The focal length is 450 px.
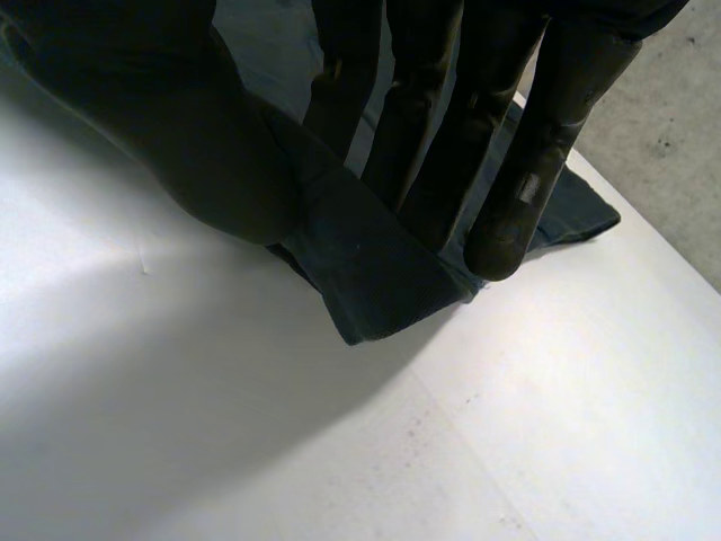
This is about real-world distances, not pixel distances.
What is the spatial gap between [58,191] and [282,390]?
0.104 metres

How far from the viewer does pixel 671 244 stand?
579mm

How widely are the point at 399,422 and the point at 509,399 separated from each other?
0.228 feet

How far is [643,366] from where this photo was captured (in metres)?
0.304

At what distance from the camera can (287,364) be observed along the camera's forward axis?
0.516 ft

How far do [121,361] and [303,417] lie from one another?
0.195ft

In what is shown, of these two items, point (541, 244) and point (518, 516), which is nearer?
point (518, 516)

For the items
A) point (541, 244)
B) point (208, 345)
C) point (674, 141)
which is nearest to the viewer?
point (208, 345)

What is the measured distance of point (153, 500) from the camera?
0.114 metres

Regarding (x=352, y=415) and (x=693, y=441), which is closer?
(x=352, y=415)

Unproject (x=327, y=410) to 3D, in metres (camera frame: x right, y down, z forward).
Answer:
(-0.010, 0.050, 0.154)

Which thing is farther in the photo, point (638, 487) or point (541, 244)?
point (541, 244)

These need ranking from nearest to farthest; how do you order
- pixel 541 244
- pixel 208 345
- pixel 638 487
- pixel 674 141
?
pixel 208 345 → pixel 638 487 → pixel 541 244 → pixel 674 141

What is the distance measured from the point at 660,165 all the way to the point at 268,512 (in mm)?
639

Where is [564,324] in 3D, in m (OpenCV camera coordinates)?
(0.131, 0.036, 0.278)

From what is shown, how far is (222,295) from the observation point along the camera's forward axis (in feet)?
0.526

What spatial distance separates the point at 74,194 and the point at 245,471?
0.112m

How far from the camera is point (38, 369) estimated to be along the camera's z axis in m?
0.119

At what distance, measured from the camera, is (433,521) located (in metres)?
0.150

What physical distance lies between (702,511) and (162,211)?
0.311 metres

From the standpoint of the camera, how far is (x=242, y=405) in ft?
0.461

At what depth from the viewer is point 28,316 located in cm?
12.5

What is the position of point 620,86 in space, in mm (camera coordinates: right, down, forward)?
(342, -235, 571)
